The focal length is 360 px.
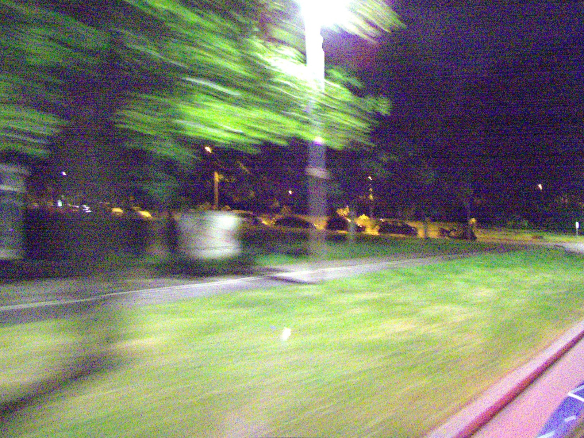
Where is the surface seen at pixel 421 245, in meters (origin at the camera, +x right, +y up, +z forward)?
(7.28, -1.41, 20.54)

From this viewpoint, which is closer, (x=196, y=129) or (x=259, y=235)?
(x=196, y=129)

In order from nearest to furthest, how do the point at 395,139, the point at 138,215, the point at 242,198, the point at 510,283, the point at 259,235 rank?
the point at 510,283, the point at 138,215, the point at 395,139, the point at 259,235, the point at 242,198

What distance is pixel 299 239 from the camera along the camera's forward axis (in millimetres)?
22329

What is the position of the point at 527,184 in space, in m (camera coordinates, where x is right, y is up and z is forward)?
(28.50, 4.01, 44.17)

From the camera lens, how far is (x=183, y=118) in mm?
3733

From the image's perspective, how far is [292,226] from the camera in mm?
32697

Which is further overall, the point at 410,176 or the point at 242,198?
the point at 242,198

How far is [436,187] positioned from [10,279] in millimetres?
18884

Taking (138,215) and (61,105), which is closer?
(61,105)

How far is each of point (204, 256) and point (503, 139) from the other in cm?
4352

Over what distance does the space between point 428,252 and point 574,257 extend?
5.40 m

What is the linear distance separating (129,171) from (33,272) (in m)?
3.83

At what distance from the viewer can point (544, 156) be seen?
43427 millimetres

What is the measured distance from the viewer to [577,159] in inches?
1807

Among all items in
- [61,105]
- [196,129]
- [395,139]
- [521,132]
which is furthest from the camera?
[521,132]

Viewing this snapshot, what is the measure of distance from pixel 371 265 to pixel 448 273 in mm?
2558

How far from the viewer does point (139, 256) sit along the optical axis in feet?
35.9

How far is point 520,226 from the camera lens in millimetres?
42707

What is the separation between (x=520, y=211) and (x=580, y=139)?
51.6ft

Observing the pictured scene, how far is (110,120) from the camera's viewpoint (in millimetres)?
3187

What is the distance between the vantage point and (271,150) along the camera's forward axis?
32.8 m

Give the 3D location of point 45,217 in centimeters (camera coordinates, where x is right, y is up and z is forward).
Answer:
(-1594, 10, 2331)
